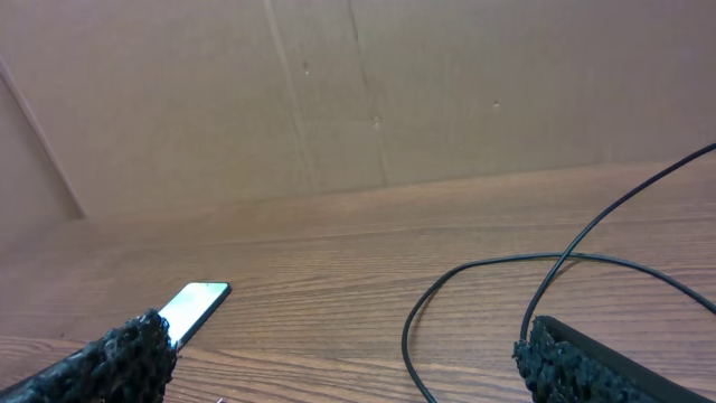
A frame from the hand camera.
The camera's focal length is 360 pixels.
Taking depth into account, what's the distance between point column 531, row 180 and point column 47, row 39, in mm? Looks like 957 millimeters.
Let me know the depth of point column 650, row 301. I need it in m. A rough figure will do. Somewhere near 0.30 meters.
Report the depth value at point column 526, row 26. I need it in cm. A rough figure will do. Maybe 49 centimeters.
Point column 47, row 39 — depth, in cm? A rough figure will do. 73 centimeters or so.
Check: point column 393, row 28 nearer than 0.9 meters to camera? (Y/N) Y.
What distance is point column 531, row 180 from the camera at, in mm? I'd say 542 millimeters.
